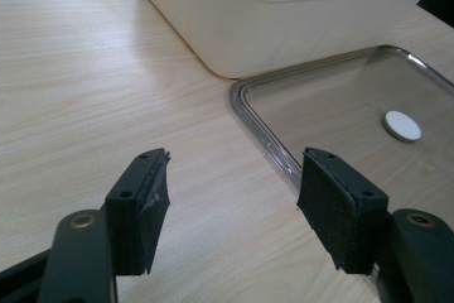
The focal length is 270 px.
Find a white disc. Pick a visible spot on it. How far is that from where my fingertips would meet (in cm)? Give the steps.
Where the fingertips would meet: pixel (231, 169), depth: about 11.4 cm
White disc: pixel (401, 125), depth: about 26.2 cm
Ahead = object depth - fingertip depth = 26.2 - 11.4 = 14.8 cm
Right of the fingertips: about 17.7 cm
Down from the fingertips: about -3.3 cm
Straight-line distance = sqrt(ahead^2 + right^2 + down^2) = sqrt(14.8^2 + 17.7^2 + (-3.3)^2) = 23.3 cm
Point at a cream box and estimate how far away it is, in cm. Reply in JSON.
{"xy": [281, 32], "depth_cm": 21.8}
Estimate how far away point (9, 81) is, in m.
0.19
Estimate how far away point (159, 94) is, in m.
0.22
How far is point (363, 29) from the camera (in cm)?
29.5
